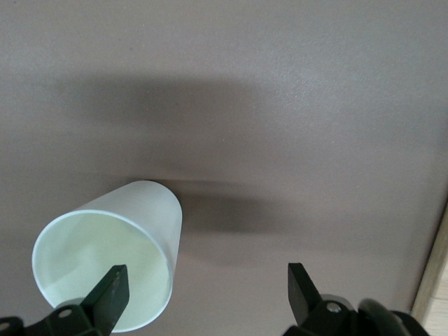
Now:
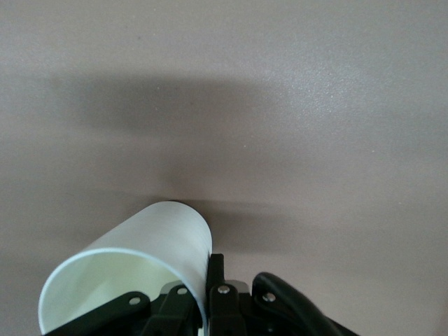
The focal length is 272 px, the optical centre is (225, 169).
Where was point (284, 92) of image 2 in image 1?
[255, 93]
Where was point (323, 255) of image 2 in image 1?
[294, 233]
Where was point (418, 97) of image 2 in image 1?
[369, 96]
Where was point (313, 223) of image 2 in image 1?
[284, 205]
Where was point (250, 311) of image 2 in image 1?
on the gripper
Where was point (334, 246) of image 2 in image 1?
[303, 225]
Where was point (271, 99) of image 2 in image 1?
[244, 99]
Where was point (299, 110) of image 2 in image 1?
[268, 108]
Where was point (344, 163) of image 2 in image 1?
[308, 153]
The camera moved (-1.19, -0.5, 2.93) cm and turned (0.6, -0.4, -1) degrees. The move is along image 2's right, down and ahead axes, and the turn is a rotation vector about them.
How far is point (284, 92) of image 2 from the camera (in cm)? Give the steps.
Match in image 1: (255, 93)
Lens distortion: small
With the camera's turn undone = (255, 93) rotated by (-0.6, 0.4, 1) degrees = (258, 97)
Parallax in x = 258 − 284 = -26 px
Pixels from centre = 258 − 225 = 33 px
Depth = (focal length × move right − pixels from centre × move ahead) ÷ parallax = (272 × (-1.19) − 33 × 2.93) ÷ (-26) = (-323.68 − 96.69) ÷ (-26) = -420.37 ÷ (-26) = 16.2 cm
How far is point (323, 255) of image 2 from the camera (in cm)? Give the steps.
Match in image 1: (294, 233)
Lens distortion: small
With the camera's turn undone = (294, 233) rotated by (-0.6, 0.4, 1) degrees = (295, 237)
Parallax in x = 295 − 323 = -28 px
Pixels from centre = 295 − 225 = 70 px
Depth = (focal length × move right − pixels from centre × move ahead) ÷ parallax = (272 × (-1.19) − 70 × 2.93) ÷ (-28) = (-323.68 − 205.1) ÷ (-28) = -528.78 ÷ (-28) = 18.9 cm
